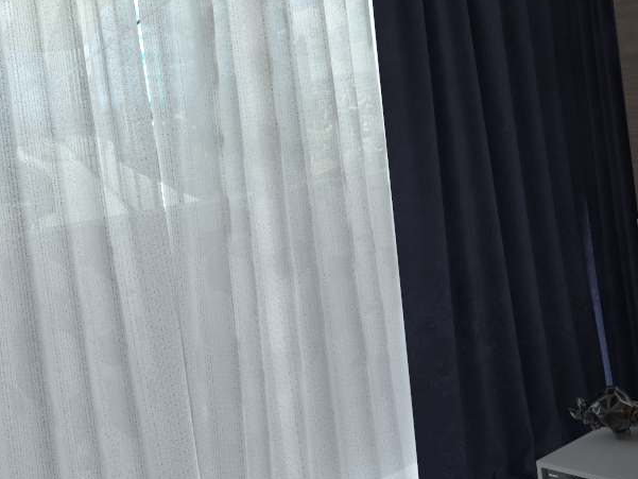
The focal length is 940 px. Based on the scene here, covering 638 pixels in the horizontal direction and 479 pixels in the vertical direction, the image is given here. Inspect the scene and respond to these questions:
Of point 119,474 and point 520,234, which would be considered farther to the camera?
point 520,234

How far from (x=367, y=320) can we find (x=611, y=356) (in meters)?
1.40

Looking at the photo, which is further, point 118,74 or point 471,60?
point 471,60

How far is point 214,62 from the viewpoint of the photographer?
2857mm

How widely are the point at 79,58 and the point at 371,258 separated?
1.26 m

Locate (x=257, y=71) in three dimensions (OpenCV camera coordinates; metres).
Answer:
(-0.20, -0.54, 3.02)

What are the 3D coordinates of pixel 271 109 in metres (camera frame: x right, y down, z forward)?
(-0.15, -0.42, 3.02)

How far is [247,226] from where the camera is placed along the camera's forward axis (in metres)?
3.01

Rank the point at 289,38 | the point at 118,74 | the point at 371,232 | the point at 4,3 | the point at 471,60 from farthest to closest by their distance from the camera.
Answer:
the point at 471,60, the point at 371,232, the point at 289,38, the point at 118,74, the point at 4,3

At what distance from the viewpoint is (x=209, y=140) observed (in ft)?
9.47

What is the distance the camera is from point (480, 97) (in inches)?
142

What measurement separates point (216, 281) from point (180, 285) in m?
0.12

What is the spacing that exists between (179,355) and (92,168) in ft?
2.06

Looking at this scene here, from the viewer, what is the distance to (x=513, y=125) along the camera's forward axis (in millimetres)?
3725

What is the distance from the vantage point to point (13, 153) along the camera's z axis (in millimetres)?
2501

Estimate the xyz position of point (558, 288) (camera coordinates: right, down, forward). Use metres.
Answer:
(1.01, 0.20, 3.94)

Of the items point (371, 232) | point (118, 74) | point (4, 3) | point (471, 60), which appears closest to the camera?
point (4, 3)

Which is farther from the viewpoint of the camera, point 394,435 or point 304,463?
point 394,435

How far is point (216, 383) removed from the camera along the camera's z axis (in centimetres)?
298

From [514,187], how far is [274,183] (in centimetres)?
116

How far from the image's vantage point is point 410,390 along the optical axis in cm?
350

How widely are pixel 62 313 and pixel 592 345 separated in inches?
95.3

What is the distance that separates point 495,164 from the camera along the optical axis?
148 inches
